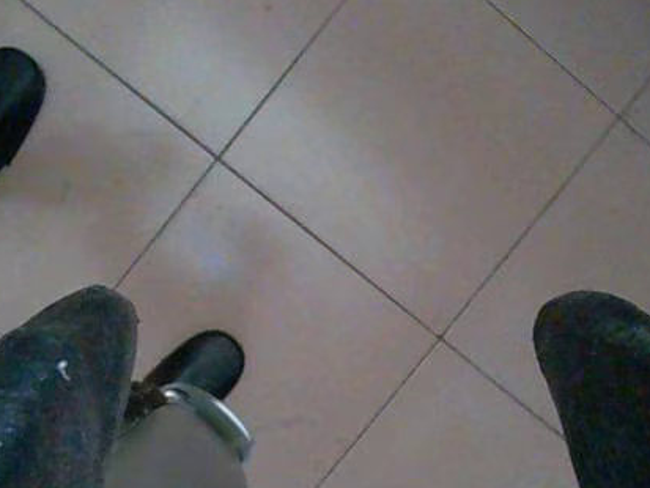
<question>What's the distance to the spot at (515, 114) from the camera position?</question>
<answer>~66.9cm.</answer>
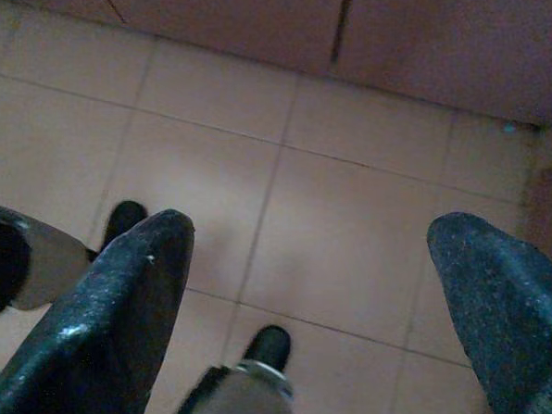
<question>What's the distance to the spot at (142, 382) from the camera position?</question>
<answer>~7.2cm.</answer>
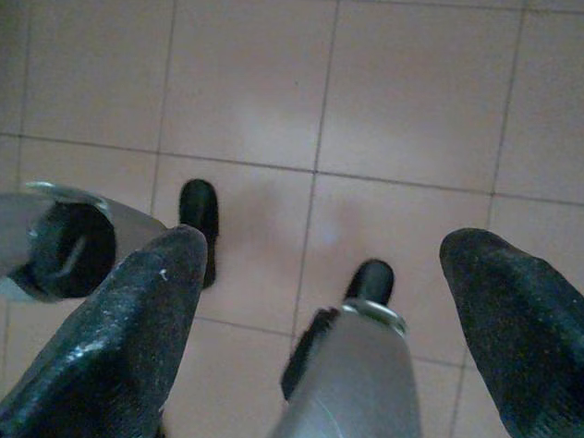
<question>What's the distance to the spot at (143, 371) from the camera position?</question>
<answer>~6.5cm.</answer>
